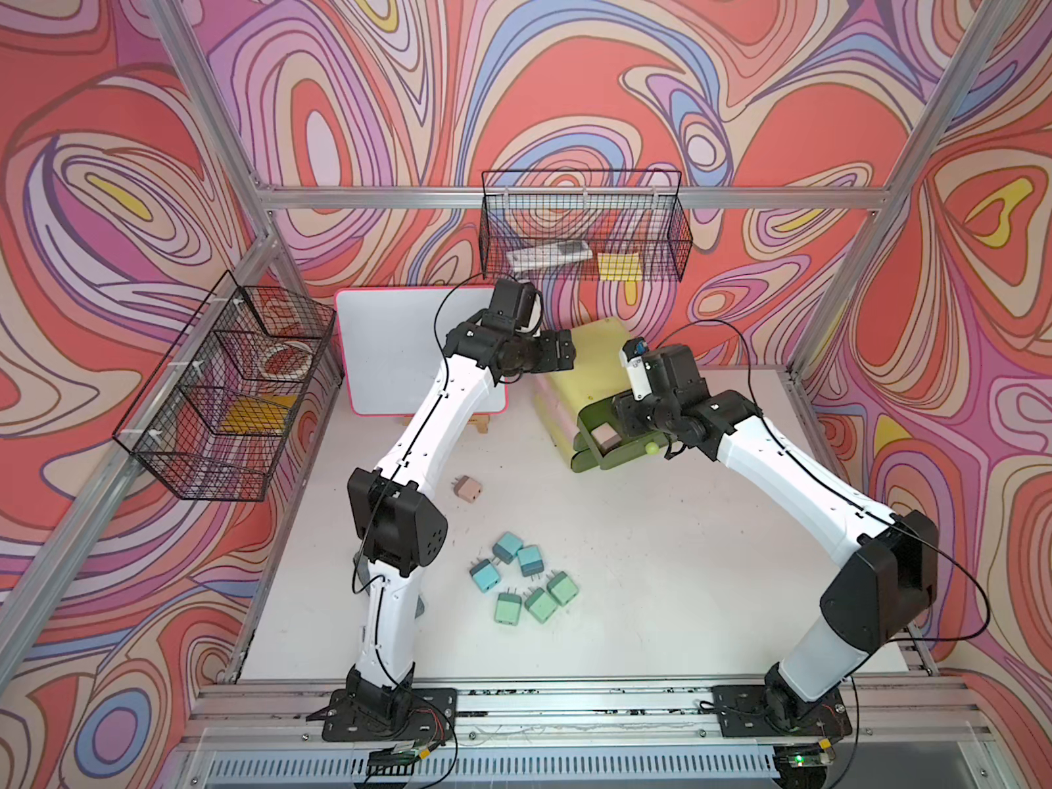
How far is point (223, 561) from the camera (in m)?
0.846
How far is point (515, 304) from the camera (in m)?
0.666
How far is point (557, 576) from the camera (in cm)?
87.9
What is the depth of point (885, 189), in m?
0.897
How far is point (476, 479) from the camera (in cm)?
101.4
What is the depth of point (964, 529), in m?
0.765
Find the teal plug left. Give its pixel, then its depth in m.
(483, 572), 0.874 m
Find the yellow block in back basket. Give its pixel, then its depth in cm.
(613, 263), 92.3 cm
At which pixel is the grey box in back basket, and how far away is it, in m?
(563, 251), 0.898 m
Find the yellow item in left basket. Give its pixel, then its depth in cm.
(244, 415), 72.8 cm
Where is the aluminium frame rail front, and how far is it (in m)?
(285, 712), 0.761 m
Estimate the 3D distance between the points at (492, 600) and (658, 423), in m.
0.445
